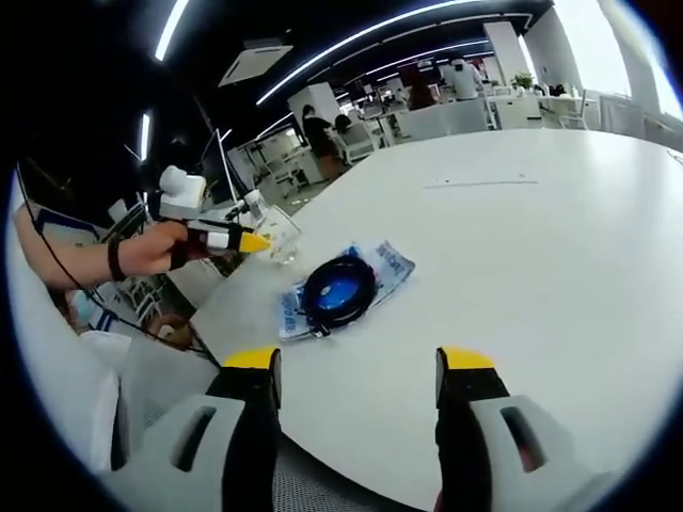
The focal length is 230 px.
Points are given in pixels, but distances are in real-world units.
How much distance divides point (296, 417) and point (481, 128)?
130.2 cm

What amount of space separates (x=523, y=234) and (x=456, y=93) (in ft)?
9.155

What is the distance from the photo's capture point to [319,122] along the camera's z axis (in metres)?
3.355

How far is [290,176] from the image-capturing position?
458.9cm

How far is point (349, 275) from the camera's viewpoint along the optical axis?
338 millimetres

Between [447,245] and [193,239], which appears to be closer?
[193,239]

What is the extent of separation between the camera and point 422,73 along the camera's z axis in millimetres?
2457

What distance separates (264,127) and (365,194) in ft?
17.801

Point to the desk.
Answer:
(555, 245)

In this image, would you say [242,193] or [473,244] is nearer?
[473,244]

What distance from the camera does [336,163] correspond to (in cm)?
379.8

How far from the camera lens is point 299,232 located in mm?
357

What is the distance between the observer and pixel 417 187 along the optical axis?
1.840ft

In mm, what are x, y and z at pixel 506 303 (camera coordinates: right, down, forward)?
(179, 63, 212)

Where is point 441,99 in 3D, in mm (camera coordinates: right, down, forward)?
(1128, -1900, 2229)

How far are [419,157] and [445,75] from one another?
2.355 metres

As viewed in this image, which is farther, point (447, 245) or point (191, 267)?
point (191, 267)

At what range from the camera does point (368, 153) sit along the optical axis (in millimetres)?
2904
